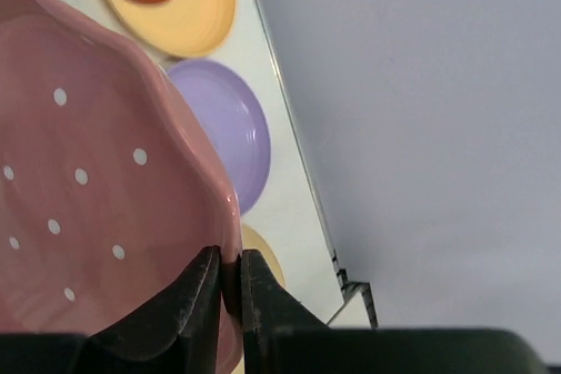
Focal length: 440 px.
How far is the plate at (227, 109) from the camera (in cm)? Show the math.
True size ≈ 18.6 cm
Edges: (198, 59), (265, 185)
Size in pixels = √((265 − 198)² + (185 − 59)²) = 143 px
Depth = focal length × true size ÷ size in pixels = 440 × 18.6 ÷ 143 = 57.2 cm
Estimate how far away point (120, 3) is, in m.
0.466
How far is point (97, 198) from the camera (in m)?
0.172
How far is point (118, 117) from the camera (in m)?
0.157
